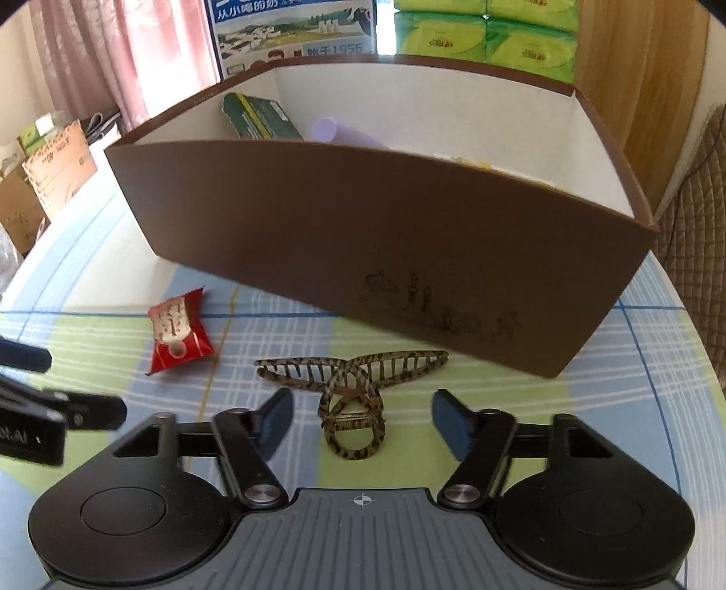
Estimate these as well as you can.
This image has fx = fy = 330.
The camera sees point (199, 322) at a depth of 8.4in.
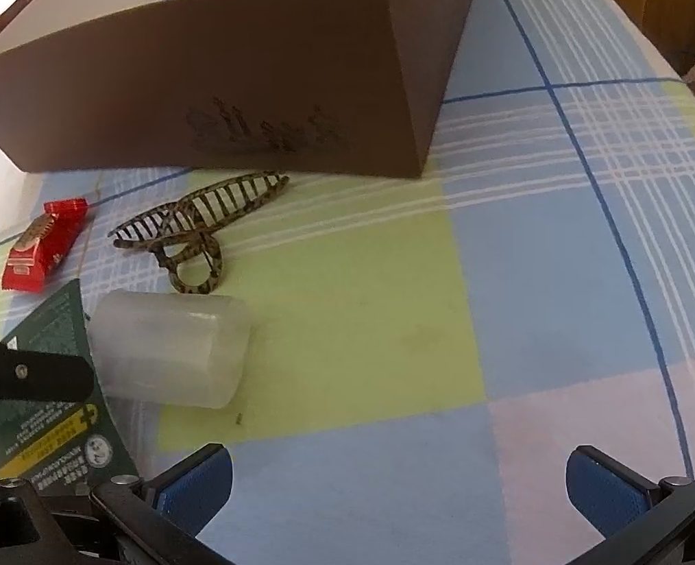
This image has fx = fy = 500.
The camera sees point (685, 286) at a depth of 7.6in.
